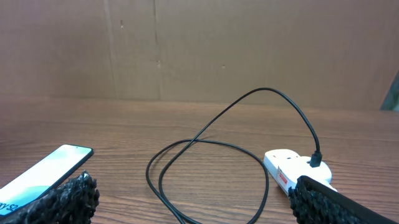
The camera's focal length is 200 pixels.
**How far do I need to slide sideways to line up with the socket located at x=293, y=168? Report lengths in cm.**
Roughly 13.9 centimetres to the right.

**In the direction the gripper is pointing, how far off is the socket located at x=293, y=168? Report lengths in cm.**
That'd be 16.2 centimetres.

